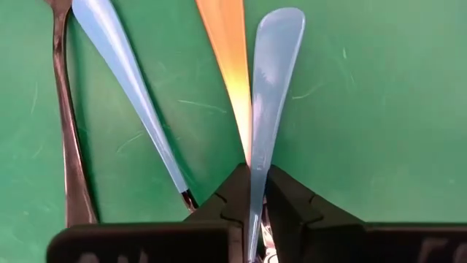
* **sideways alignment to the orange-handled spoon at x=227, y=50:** Left 1.4 centimetres.
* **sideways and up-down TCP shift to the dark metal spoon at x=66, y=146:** Left 8.6 centimetres and up 1.4 centimetres.
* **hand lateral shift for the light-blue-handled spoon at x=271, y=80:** Right 0.5 centimetres.
